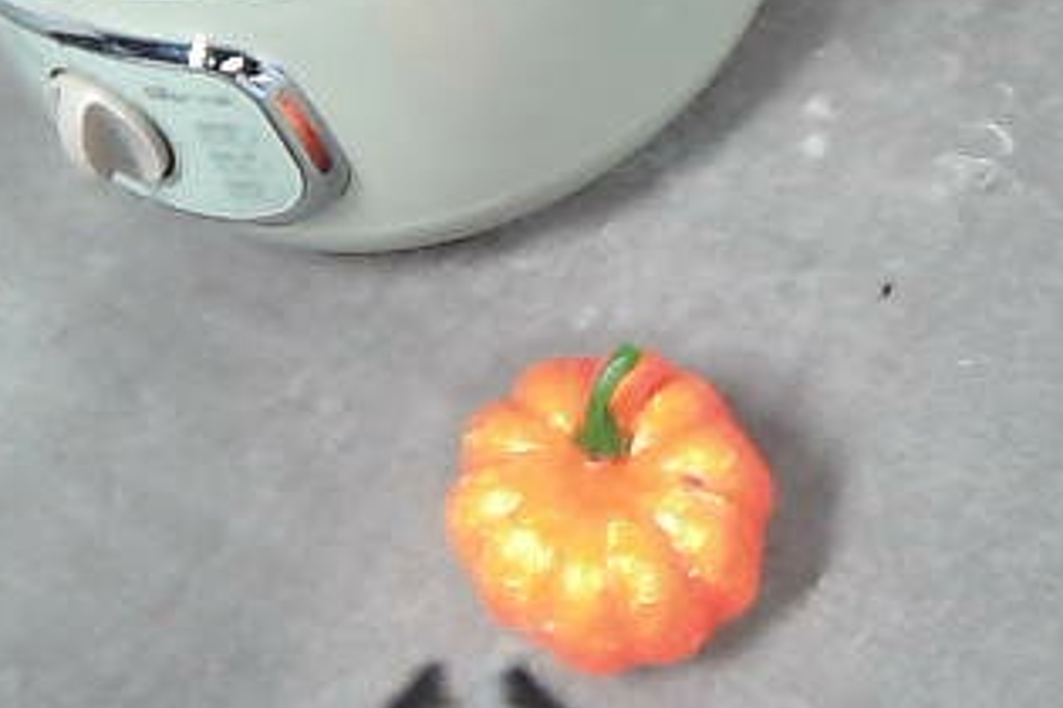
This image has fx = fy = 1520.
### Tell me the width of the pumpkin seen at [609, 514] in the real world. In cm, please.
7.9 cm

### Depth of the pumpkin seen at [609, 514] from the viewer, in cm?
36.5 cm

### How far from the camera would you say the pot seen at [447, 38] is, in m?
0.381 m

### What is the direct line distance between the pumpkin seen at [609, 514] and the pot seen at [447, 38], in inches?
4.9 in

